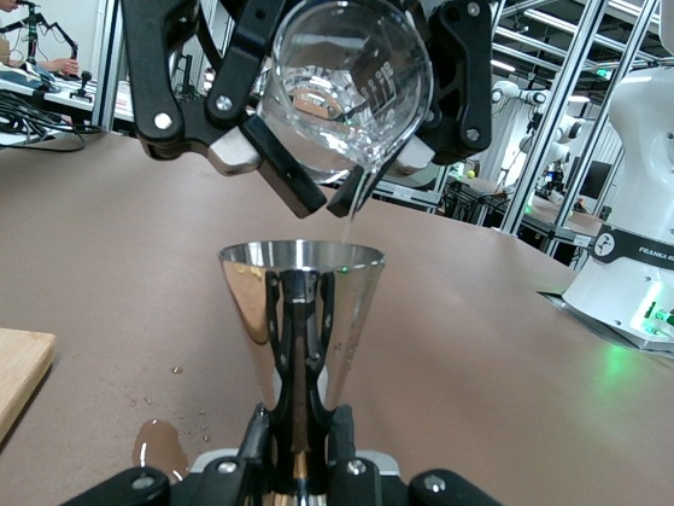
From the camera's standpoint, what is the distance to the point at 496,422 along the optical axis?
14.78 inches

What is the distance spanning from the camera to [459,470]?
30.5 cm

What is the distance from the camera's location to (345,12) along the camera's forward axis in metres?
0.18

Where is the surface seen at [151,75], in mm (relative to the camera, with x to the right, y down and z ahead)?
(-70, -66, 174)

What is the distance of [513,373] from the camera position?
47.4 cm

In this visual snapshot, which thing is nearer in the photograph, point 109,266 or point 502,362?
point 109,266

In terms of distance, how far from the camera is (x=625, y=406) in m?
0.47

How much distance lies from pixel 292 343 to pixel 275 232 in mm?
630

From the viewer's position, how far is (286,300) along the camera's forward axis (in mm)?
113

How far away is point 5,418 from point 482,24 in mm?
290

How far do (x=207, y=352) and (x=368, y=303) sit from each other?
26.1 cm

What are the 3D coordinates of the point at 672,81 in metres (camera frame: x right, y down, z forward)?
(0.462, -0.236, 0.644)

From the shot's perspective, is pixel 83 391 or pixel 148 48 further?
pixel 83 391

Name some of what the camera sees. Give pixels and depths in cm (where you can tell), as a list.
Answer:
- beaker [345, 81]
- steel cone-shaped jigger [303, 304]: 11.3 cm

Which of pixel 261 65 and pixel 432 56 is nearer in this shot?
pixel 261 65

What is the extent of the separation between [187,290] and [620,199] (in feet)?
2.14

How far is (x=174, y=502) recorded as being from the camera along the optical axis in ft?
0.36

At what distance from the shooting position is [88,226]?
0.54 metres
